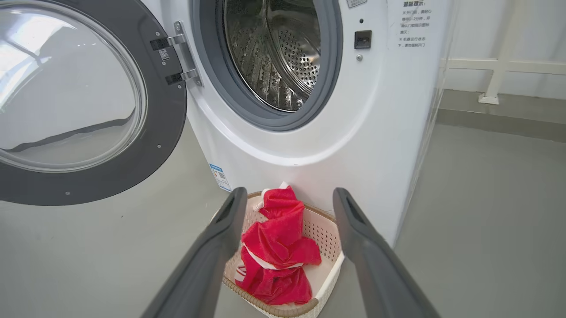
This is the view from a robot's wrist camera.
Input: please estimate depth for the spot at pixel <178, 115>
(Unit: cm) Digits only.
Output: 53.1
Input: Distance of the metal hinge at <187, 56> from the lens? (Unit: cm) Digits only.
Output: 50.0
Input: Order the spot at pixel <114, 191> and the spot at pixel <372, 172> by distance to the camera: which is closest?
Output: spot at pixel <372, 172>
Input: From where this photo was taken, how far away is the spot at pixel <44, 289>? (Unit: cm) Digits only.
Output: 58.4
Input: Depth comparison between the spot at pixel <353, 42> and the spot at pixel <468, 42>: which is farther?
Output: spot at pixel <468, 42>
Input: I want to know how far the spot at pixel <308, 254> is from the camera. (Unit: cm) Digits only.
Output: 45.6
